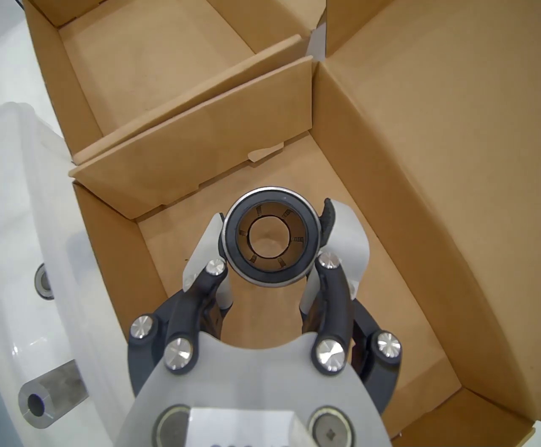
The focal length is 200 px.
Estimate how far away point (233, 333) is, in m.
0.178
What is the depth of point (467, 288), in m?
0.114
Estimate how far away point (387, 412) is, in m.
0.159
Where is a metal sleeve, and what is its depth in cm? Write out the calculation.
Pixel: (296, 263)
Edges: (252, 283), (289, 190)
Span in pixels = √((289 - 252)² + (283 - 190)²) = 100 px
Physical span ≈ 5.2 cm
Distance from the camera = focal length · physical span / span in pixels = 200 · 5.2 / 100 = 10.4 cm
